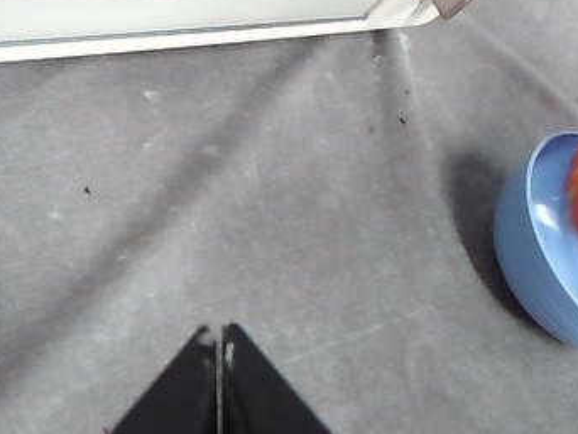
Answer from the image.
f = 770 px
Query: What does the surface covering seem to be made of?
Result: Grey fabric
Query: Compute the norm of the vector from pixel x=418, y=53 to the bowl at pixel x=563, y=303. Measure in centimeters.
Result: 19.5 centimetres
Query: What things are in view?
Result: Blue bowl, red-orange item, white-edged object, grey cloth, dark gripper
Query: Work out how much farther pixel x=534, y=103 lies from the camera than the bowl at pixel x=563, y=303 does. Measure in centimeters.
Result: 14.5 centimetres
Query: How far back from the lens is pixel x=183, y=222, in centimeters?
Result: 37.6 centimetres
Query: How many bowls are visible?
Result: There is one bowl.
